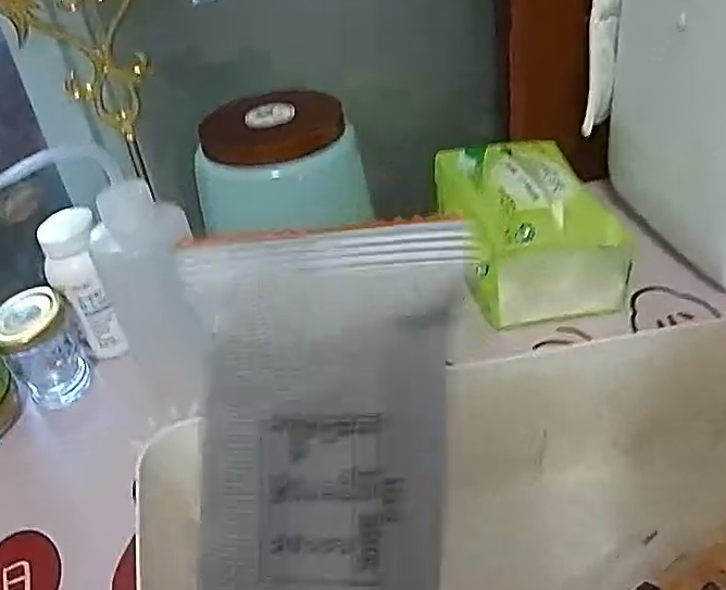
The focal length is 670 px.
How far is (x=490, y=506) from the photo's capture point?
1.050ft

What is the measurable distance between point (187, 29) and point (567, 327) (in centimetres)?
31.5

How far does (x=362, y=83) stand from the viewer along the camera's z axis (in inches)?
19.37

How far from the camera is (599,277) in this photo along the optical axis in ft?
1.347

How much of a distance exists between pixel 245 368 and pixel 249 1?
39.0cm

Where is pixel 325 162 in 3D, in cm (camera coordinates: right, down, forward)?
(-2.0, -7.5, 37.3)

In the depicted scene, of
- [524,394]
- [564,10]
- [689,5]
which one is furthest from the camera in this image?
[564,10]

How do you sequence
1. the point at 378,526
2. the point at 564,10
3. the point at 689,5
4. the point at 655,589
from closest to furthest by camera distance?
the point at 378,526, the point at 655,589, the point at 689,5, the point at 564,10

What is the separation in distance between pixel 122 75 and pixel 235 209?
0.442ft

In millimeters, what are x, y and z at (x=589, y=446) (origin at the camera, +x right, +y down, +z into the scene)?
(119, 73, 329)

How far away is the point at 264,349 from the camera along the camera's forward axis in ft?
0.335

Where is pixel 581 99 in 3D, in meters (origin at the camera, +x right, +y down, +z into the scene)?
(0.178, -0.169, 0.517)

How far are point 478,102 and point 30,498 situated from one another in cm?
44.6

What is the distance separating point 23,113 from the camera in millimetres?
394

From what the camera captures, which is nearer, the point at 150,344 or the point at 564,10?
the point at 150,344

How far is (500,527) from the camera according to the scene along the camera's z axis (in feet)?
1.021

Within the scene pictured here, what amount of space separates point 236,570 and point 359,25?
0.444m

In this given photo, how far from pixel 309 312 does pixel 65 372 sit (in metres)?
0.356

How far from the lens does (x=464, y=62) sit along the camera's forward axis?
0.512m

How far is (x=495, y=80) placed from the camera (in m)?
0.530

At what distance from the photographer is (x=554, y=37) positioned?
0.489m
